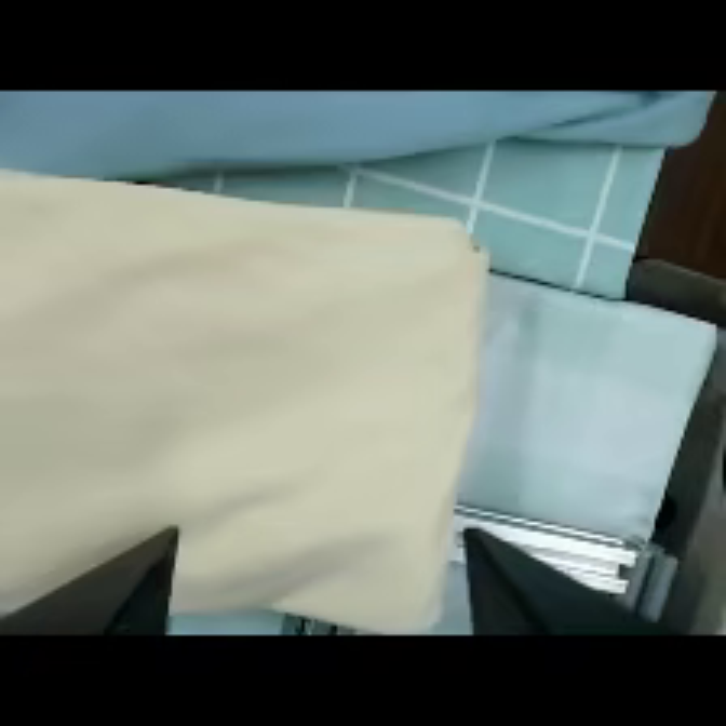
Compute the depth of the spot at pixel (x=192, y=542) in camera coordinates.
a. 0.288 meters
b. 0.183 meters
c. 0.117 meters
a
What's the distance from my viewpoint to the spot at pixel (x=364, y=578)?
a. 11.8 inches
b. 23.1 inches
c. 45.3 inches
a
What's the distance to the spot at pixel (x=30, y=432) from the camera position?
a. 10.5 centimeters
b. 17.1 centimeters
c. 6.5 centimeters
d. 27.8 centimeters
d
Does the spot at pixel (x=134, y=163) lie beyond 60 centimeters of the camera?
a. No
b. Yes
a
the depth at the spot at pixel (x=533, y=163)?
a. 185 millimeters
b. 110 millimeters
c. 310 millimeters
c
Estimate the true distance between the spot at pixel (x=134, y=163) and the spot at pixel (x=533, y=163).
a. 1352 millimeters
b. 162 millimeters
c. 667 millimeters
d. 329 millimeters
b
